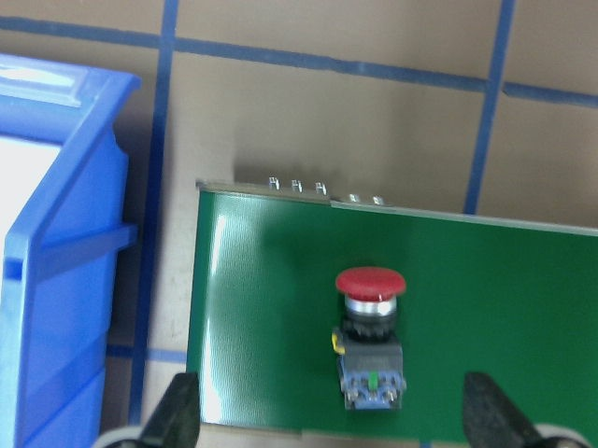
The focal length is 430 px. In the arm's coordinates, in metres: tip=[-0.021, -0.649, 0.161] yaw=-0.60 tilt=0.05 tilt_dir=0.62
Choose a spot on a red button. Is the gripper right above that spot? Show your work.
Red button: pixel (368, 284)
Where the gripper would land: (319, 307)
Gap right in the picture ~ 0.029 m
Gap up in the picture ~ 0.016 m
Picture right, in the arm's axes = (cos(yaw), sin(yaw)) = (cos(-0.60), sin(-0.60)) = (0.825, -0.565)
Picture up, in the arm's axes = (-sin(yaw), cos(yaw)) = (0.565, 0.825)
Move = gap right * picture right + gap up * picture up = 0.029 * (0.825, -0.565) + 0.016 * (0.565, 0.825) = (0.033, -0.003) m
Target = tip + move = (-0.021, -0.649) + (0.033, -0.003) = (0.012, -0.652) m
Distance to move = sqrt(0.033**2 + (-0.003)**2) = 0.033 m
Lined up (within 0.02 m)? 0.033 >= 0.02, so no
